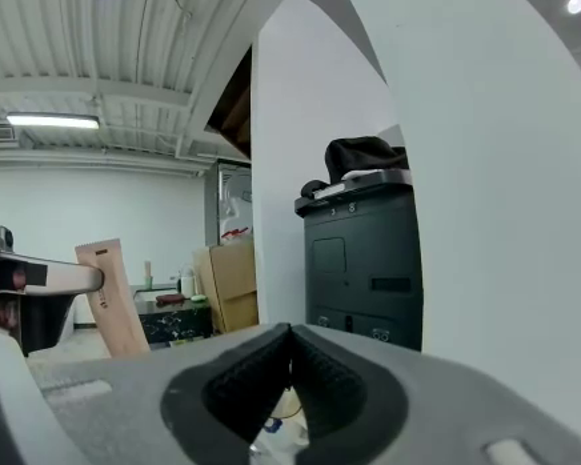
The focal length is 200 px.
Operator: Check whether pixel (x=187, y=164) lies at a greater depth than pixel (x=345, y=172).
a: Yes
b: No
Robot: a
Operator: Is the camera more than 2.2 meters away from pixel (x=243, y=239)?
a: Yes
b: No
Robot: b
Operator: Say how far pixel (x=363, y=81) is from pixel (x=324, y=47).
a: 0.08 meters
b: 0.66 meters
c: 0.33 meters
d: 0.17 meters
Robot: b
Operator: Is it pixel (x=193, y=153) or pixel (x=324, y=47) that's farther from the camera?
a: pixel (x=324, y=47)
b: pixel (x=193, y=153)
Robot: b
